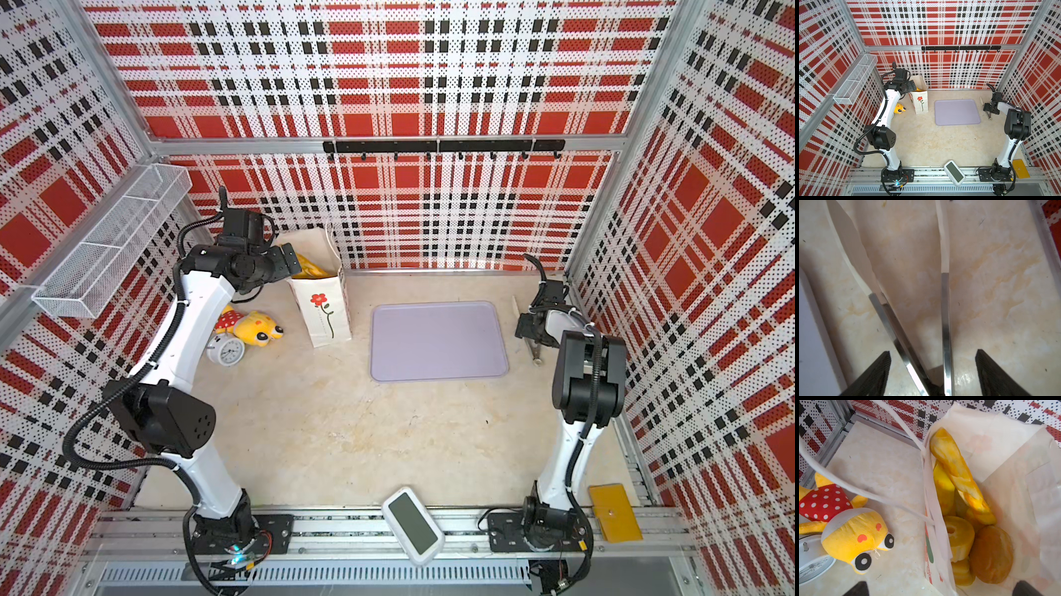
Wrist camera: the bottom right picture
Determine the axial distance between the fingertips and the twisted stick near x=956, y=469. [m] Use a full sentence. Projected onto the approach axis, the distance from the fingertips to the twisted stick near x=956, y=469 comes to 0.13 metres.
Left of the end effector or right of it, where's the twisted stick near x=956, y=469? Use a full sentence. To bring the tool in line with the twisted stick near x=956, y=469, nudge it right.
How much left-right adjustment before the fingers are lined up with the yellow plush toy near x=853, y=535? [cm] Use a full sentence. Measured sideways from the fingers, the position of the yellow plush toy near x=853, y=535 is 16 centimetres to the left.
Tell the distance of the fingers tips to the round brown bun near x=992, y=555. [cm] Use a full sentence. The round brown bun near x=992, y=555 is located 17 centimetres from the end effector's fingertips.
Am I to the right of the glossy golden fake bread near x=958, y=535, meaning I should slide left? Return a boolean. false
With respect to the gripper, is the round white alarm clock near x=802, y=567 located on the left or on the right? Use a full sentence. With respect to the fingers, the round white alarm clock near x=802, y=567 is located on the left.
